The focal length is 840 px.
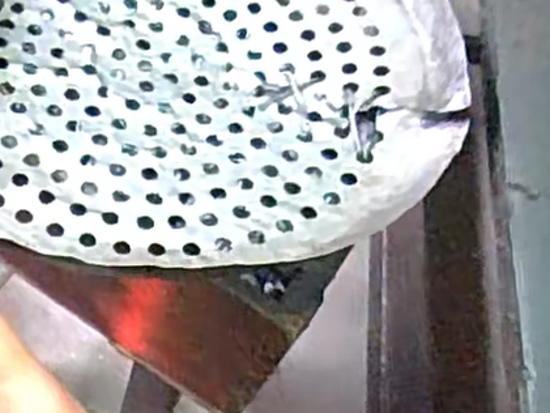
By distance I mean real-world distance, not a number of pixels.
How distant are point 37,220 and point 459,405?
0.481 metres

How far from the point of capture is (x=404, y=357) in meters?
0.840

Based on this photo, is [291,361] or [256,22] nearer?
[256,22]

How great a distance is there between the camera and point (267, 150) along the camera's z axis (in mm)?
556

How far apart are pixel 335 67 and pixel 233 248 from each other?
0.177 metres

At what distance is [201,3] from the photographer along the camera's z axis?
0.631 meters

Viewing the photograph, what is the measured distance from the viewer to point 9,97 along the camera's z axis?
1.722 feet

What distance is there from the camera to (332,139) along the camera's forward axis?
0.568 meters

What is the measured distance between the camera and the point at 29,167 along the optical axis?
494 mm

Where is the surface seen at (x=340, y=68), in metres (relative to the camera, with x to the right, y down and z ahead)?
(0.042, -0.094, 0.608)

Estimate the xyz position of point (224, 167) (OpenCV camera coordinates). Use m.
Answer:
(-0.034, -0.024, 0.542)

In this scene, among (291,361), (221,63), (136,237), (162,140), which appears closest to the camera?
(136,237)

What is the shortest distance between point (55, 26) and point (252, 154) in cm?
17.0

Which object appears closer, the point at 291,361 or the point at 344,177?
the point at 344,177

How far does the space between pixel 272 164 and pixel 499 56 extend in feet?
0.550

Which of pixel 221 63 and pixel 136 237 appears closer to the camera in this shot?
pixel 136 237

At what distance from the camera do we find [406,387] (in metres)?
0.842

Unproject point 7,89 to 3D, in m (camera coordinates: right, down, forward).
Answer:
(-0.173, -0.077, 0.529)

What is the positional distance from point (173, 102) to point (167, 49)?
0.052 meters

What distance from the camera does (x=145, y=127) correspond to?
0.549m

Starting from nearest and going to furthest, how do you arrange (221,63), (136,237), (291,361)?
(136,237)
(221,63)
(291,361)

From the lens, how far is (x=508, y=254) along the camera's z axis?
0.496 m

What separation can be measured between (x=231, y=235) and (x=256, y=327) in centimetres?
5.9
